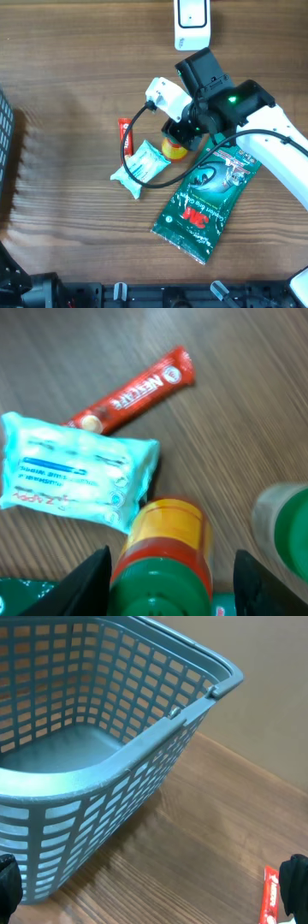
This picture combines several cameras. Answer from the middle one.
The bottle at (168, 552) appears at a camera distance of 9.1 centimeters.
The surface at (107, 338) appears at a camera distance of 26.2 centimeters.
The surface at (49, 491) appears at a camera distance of 22.1 centimeters.
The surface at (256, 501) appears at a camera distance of 24.4 centimeters.
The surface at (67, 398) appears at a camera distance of 26.1 centimeters.
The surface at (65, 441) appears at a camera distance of 22.6 centimeters.
